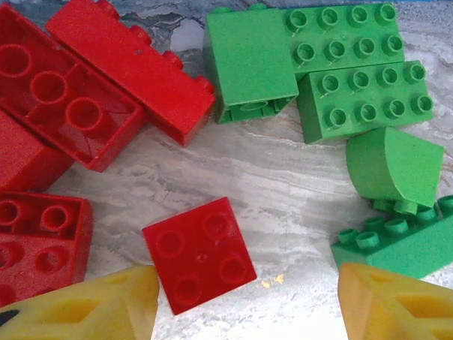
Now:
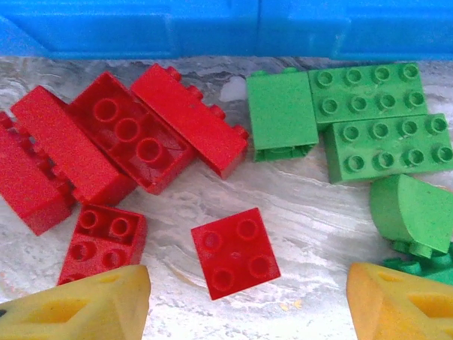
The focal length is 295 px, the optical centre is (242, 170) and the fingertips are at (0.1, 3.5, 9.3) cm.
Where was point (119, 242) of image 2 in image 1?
[57, 237]
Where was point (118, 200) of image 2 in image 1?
[48, 183]
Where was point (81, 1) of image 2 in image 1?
out of view
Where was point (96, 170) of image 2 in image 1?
[9, 145]
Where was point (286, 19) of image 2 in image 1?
out of view
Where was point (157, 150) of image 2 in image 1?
[95, 114]
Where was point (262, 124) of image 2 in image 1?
[230, 75]
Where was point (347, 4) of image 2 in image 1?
out of view
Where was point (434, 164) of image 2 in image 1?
[413, 115]
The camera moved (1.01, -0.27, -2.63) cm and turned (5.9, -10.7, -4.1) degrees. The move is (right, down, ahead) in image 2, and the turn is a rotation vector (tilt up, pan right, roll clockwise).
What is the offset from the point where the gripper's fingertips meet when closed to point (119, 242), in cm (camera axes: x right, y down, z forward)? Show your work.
Same point in image 1: (57, 237)
Lens distortion: small
With the camera's turn undone = (57, 237) rotated by (-5.9, 10.7, 4.1) degrees = (118, 251)
Shift in y = 251 − 242 = 9 px, too small to triangulate
Depth by eye ≈ 14.6 cm
Right of the camera = (x − centre x) × depth / focal length = (119 − 242) × 14.6 / 295 = -6.1 cm
Down from the camera = (y − centre y) × depth / focal length = (242 − 170) × 14.6 / 295 = 3.6 cm
From the fingertips = (right, down, depth) − fingertips = (-6.1, 3.6, 14.6) − (0.1, 3.5, 9.3) = (-6.2, 0.1, 5.3) cm
Is that point where the fingertips would close? no
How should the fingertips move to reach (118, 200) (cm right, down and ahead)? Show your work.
Same point in image 1: (48, 183)
Lens distortion: small
With the camera's turn undone = (48, 183) rotated by (-5.9, 10.7, 4.1) degrees = (117, 200)
Shift in x = 117 − 118 = -1 px, too small to triangulate
Depth by eye ≈ 16.3 cm
Right of the camera = (x − centre x) × depth / focal length = (118 − 242) × 16.3 / 295 = -6.9 cm
Down from the camera = (y − centre y) × depth / focal length = (200 − 170) × 16.3 / 295 = 1.7 cm
From the fingertips = (right, down, depth) − fingertips = (-6.9, 1.7, 16.3) − (0.1, 3.5, 9.3) = (-7.0, -1.8, 7.0) cm
Is that point where the fingertips would close? no
